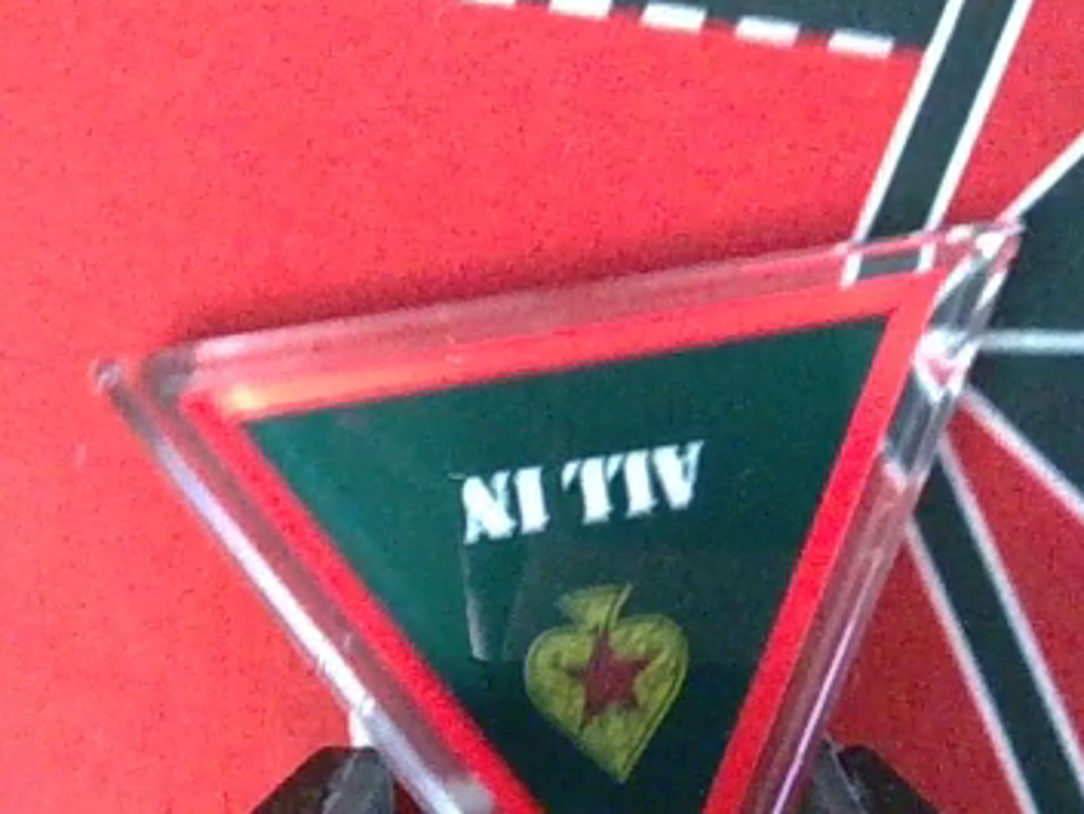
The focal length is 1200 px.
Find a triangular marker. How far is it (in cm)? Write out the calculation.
Pixel: (572, 536)
Edges: (106, 372), (841, 667)
Apparent size = √((841 − 106)² + (667 − 372)²) = 792 px
Actual size ≈ 6.5 cm
Distance from the camera = focal length × actual size / apparent size = 1200 × 6.5 / 792 = 9.8 cm
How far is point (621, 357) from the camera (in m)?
0.10
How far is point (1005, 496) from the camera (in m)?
0.10
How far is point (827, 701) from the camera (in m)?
0.09
